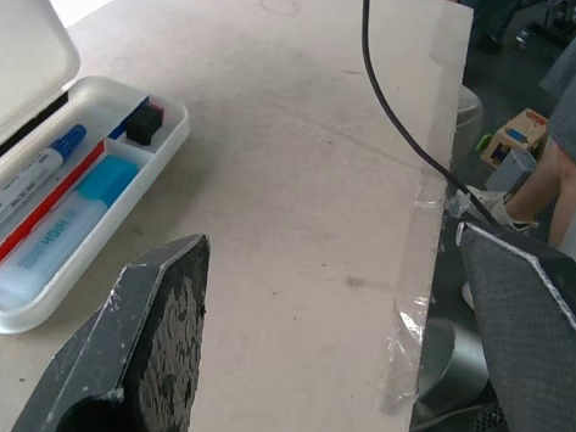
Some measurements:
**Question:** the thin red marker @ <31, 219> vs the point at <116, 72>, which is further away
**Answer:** The point at <116, 72> is more distant.

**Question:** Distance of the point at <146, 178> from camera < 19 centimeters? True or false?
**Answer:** False

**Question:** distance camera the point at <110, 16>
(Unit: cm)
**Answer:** 44.5 centimeters from the camera.

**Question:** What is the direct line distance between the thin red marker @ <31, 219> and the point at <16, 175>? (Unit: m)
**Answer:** ~0.039 meters

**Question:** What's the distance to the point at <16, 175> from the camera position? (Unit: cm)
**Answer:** Roughly 28.6 centimeters from the viewpoint.

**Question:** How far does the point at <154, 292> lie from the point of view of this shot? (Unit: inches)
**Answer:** The camera is 2.8 inches from the point at <154, 292>.

